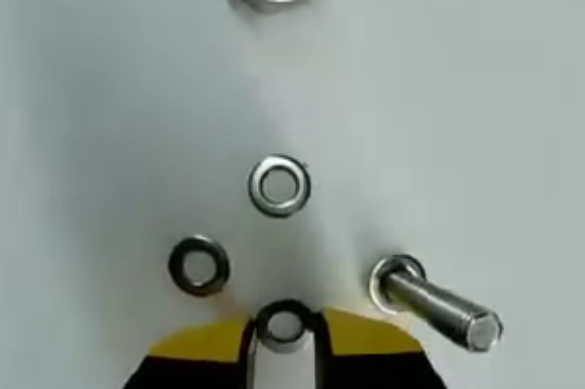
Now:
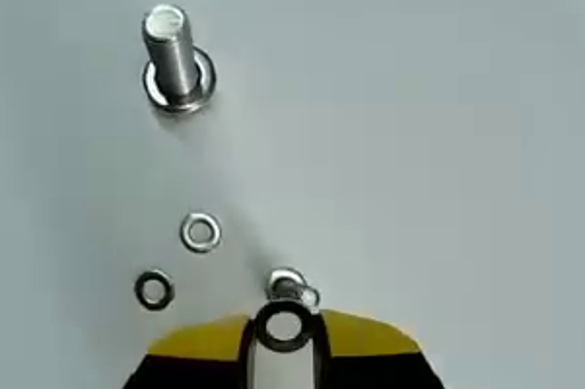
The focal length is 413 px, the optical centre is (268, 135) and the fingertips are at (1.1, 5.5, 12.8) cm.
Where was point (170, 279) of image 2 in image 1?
[224, 252]
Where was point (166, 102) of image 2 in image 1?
out of view
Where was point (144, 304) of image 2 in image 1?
[183, 286]
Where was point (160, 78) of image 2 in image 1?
out of view
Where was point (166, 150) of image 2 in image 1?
[241, 58]
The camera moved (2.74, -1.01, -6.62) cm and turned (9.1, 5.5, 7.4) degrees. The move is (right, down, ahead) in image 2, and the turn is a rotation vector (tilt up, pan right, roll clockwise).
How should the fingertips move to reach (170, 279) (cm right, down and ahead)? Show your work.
In image 1: (224, 252)
Lens distortion: too large to triangulate
Depth by eye ~ 18.4 cm
Right of the camera ~ -4.7 cm
Down from the camera ~ 6.9 cm
From the fingertips = (right, down, depth) - fingertips = (-4.7, 6.9, 18.4) - (1.1, 5.5, 12.8) = (-5.8, 1.4, 5.6) cm
Between the fingers? no
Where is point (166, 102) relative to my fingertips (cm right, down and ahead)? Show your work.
In image 1: out of view, so can't triangulate
Depth by eye ~ 19.8 cm
Right of the camera = (x - centre x) * depth / focal length = (166 - 268) * 19.8 / 413 = -4.9 cm
Down from the camera = (y - centre y) * depth / focal length = (102 - 135) * 19.8 / 413 = -1.6 cm
From the fingertips = (right, down, depth) - fingertips = (-4.9, -1.6, 19.8) - (1.1, 5.5, 12.8) = (-6.0, -7.1, 7.0) cm
Between the fingers? no
